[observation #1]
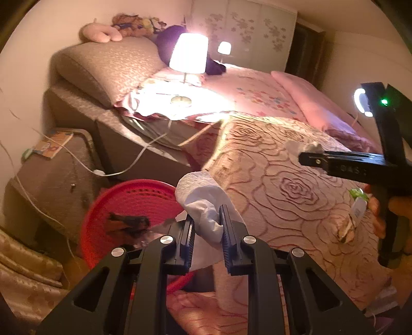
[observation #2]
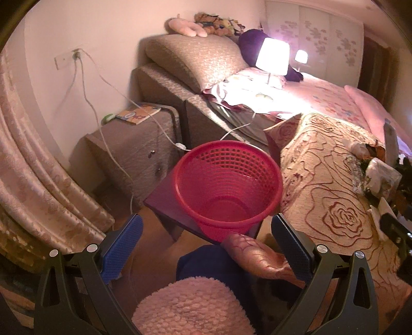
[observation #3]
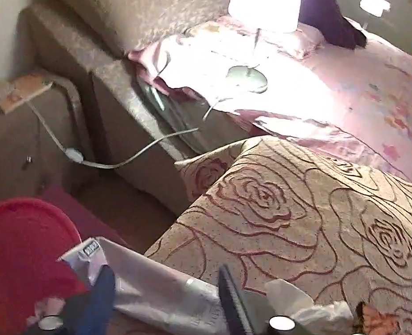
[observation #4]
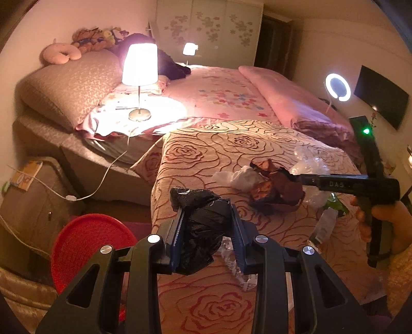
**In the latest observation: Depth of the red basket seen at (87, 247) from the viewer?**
21.5 centimeters

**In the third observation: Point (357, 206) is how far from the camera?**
23.6 centimeters

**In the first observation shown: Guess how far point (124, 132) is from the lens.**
65.0 centimeters

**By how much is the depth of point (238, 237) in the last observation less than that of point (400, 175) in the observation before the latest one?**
43.0 centimeters

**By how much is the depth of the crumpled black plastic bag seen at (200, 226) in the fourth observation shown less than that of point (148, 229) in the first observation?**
18.9 centimeters

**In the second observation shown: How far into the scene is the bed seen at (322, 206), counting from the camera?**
16.0 centimeters

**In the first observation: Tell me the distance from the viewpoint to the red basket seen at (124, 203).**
27.0 centimeters

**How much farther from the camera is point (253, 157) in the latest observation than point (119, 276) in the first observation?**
26.2 centimeters

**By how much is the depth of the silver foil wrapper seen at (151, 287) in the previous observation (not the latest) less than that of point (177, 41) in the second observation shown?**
57.3 centimeters

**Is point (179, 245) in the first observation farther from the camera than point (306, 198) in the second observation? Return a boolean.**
False

